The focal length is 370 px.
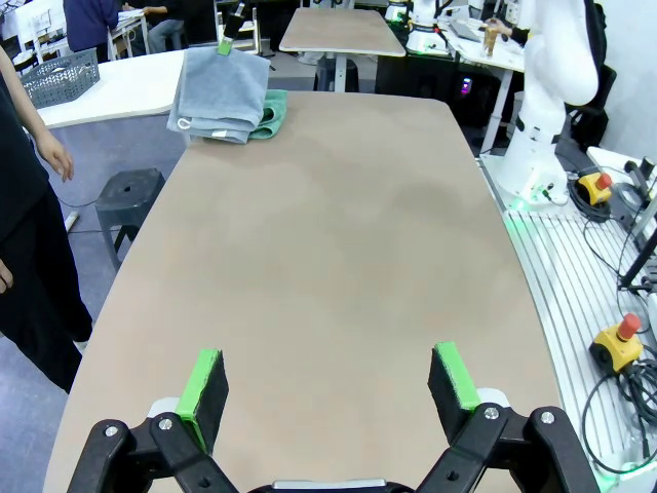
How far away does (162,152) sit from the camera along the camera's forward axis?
2.31 meters

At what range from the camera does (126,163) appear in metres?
2.23

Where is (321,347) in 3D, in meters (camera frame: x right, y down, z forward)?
(-0.006, 0.110, 0.424)

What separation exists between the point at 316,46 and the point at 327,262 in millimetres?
1441

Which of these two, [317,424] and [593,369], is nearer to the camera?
[317,424]

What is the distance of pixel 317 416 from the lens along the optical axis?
367mm

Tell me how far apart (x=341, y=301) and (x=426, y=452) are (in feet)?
0.70

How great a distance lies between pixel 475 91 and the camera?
1946 millimetres

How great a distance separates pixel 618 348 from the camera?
49.2cm

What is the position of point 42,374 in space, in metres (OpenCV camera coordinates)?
(-1.228, 0.524, 1.217)

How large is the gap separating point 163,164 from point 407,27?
172.6 centimetres

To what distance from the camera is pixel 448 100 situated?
1.88m

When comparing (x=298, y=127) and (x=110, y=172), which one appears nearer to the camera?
(x=298, y=127)

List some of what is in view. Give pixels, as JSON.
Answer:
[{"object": "dark grey mesh basket", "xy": [62, 77]}]

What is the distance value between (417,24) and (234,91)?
1.41 metres

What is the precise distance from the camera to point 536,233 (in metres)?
0.77

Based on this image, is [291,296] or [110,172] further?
[110,172]

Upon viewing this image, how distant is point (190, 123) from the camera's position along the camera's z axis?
2.236ft
